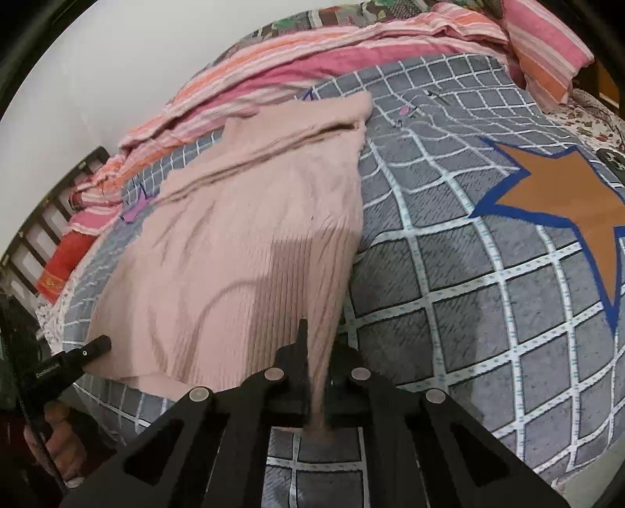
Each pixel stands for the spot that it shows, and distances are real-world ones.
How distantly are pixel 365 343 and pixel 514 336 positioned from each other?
7.4 cm

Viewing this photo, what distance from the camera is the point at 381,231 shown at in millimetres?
129

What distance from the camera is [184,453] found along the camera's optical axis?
4.1 cm

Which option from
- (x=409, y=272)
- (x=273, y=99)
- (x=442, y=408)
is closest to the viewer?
(x=442, y=408)

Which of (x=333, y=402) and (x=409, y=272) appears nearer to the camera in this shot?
(x=333, y=402)

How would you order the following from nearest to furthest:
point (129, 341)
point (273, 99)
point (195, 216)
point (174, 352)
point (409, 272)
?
point (409, 272)
point (174, 352)
point (129, 341)
point (195, 216)
point (273, 99)

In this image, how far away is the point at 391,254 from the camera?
0.394 feet

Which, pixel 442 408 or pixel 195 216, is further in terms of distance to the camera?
pixel 195 216

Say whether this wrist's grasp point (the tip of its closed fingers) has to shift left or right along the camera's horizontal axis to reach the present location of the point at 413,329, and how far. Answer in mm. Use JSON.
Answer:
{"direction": "right", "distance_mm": 43}

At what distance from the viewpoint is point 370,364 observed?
10.2 centimetres

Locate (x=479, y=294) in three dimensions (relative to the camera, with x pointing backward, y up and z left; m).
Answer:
(-0.095, -0.013, -0.077)

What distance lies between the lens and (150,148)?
0.498 meters

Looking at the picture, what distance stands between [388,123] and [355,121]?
0.136ft

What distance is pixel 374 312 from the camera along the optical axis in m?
0.111

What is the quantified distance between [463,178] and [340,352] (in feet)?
0.445

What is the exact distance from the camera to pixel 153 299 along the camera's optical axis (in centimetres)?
17.2

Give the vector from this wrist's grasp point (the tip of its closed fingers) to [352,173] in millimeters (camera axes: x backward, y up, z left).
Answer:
(-47, 109, -27)

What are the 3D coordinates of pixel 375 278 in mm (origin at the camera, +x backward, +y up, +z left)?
(-119, -6, -29)

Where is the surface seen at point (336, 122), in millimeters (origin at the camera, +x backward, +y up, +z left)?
(-266, 183, -24)

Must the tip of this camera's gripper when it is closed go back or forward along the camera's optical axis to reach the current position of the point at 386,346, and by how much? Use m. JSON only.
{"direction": "back", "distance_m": 0.027}

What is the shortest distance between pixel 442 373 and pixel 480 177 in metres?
0.126

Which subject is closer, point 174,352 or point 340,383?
point 340,383

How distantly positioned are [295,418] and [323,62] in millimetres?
521

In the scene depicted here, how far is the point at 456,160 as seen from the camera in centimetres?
14.9

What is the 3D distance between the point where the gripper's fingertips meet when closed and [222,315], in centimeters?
5.8

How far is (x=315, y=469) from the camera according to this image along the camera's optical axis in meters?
0.089
